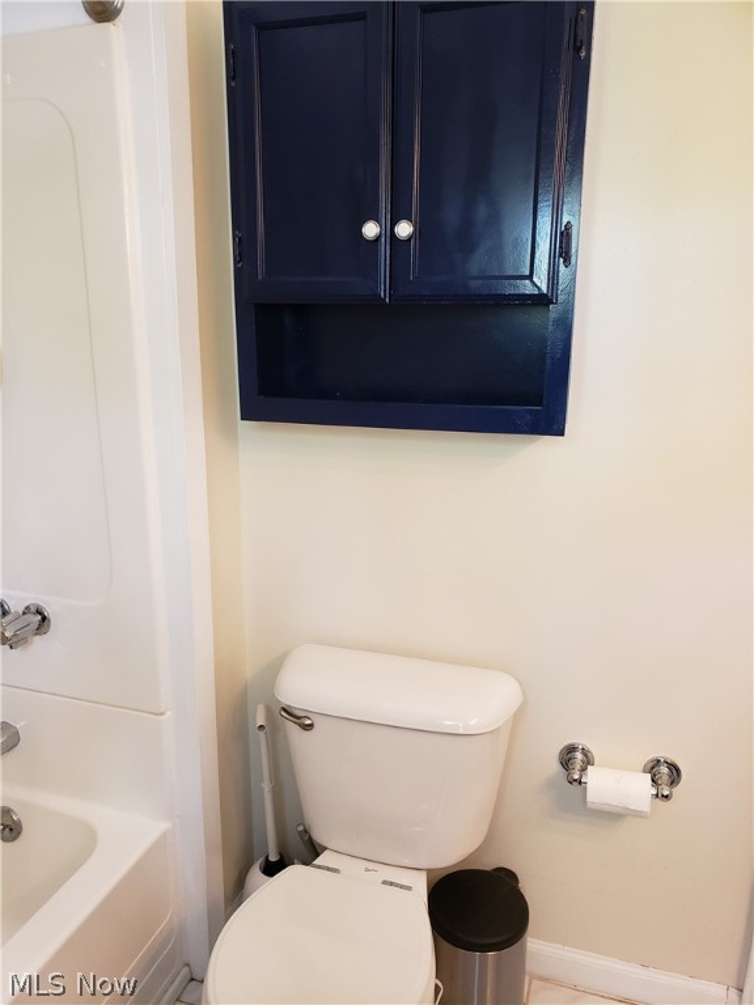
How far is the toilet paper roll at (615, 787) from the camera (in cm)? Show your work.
Edges: (585, 786), (652, 795)
True span ≈ 12.4 cm
Apparent span = √((652 - 585)² + (795 - 786)²) = 68 px
Focal length ≈ 750 px
Distance = focal length × true span / apparent span = 750 × 12.4 / 68 = 136.8 cm
